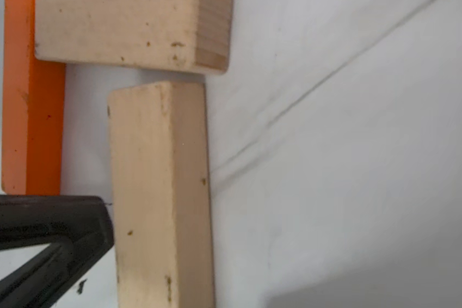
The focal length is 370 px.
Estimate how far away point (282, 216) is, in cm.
9.3
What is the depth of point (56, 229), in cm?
10.0
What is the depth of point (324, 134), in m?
0.084
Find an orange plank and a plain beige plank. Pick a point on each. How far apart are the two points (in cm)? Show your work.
Orange plank: at (34, 79), depth ≈ 14.7 cm
Plain beige plank: at (135, 11), depth ≈ 10.2 cm
Gap in the image plane ≈ 5.6 cm
Depth gap = 14.7 − 10.2 = 4.5 cm
Straight-line distance = √(gap in the image plane² + depth gap²) = √(5.6² + 4.5²) = 7.2 cm
